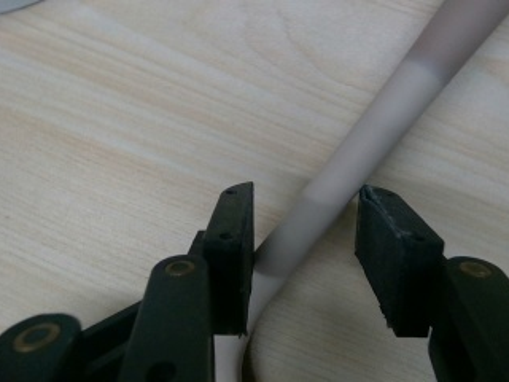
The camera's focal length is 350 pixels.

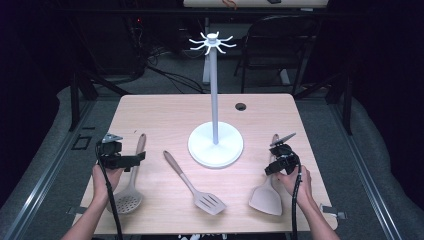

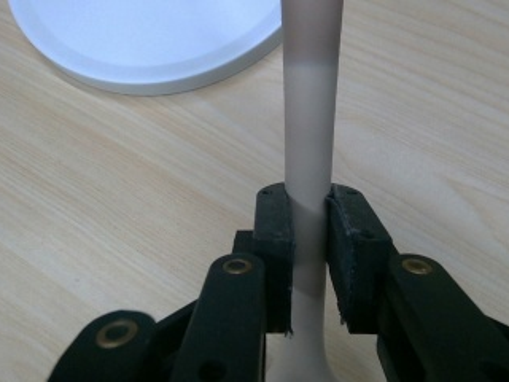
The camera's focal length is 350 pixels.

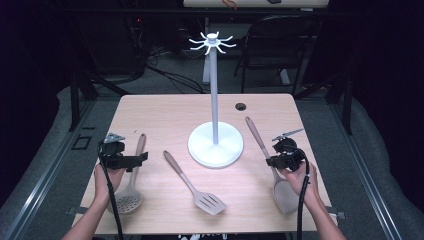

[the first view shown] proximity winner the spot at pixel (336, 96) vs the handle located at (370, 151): handle located at (370, 151)
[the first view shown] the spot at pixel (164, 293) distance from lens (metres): 0.062
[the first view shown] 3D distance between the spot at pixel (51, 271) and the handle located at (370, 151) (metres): 0.124
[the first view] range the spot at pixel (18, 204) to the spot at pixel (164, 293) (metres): 0.108
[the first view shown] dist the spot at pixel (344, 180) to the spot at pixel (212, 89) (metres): 0.061
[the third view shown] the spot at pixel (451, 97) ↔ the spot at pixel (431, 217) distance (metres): 0.067
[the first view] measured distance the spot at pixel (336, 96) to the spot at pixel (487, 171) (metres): 0.054
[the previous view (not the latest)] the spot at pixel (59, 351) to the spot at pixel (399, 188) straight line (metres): 0.191
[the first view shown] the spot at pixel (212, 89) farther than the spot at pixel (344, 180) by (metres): 0.034
